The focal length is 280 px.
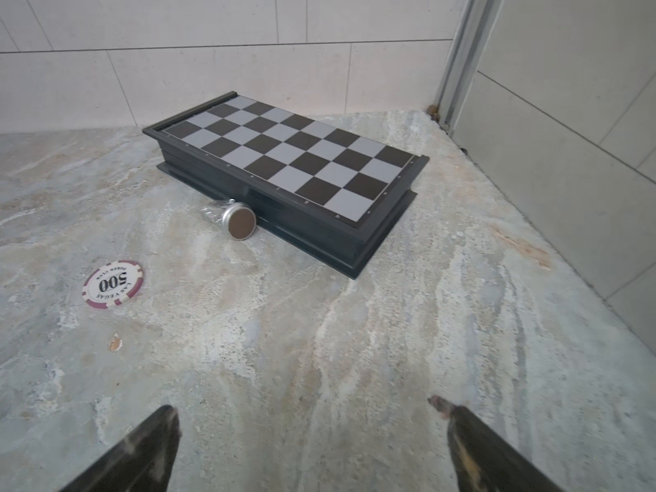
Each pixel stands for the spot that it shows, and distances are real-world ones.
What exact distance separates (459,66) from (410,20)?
9.1cm

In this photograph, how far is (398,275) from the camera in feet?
0.71

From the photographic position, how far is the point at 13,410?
0.14 meters

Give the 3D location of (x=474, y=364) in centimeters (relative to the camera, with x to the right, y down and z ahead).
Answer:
(9.0, 7.0, 17.5)

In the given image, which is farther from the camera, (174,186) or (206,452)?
(174,186)

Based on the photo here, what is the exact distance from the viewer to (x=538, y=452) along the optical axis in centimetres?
14.5

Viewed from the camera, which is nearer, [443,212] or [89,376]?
[89,376]

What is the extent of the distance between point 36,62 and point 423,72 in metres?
0.51

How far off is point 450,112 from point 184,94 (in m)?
0.39

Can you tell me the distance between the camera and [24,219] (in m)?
0.23

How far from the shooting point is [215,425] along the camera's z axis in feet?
0.46

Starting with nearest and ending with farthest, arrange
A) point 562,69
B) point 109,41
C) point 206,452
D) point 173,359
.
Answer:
point 206,452, point 173,359, point 562,69, point 109,41

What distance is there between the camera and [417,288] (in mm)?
211

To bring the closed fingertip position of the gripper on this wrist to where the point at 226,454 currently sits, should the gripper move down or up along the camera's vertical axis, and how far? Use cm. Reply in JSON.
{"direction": "down", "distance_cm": 4.3}

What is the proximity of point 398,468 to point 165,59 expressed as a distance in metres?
0.47

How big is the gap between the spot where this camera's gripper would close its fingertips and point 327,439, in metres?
0.06

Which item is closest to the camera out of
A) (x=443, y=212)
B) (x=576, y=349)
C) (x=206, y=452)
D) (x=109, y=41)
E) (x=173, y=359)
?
(x=206, y=452)

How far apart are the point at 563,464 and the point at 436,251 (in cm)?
14.0

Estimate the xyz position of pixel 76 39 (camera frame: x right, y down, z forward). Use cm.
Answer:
(-30.2, -23.1, 32.6)

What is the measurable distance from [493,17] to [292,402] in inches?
18.47

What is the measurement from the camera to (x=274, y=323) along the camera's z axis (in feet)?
0.60

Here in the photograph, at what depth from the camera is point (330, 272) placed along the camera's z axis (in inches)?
8.46

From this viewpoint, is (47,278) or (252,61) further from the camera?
(252,61)

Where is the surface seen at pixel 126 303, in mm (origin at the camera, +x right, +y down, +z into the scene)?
(-145, 38, 185)

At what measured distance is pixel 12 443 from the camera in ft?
0.41

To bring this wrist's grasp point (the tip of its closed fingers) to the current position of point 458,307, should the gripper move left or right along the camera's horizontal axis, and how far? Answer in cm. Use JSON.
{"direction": "right", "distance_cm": 10.1}

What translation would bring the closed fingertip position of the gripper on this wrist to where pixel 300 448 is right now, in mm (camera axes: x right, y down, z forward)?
(-6, 42, 46)
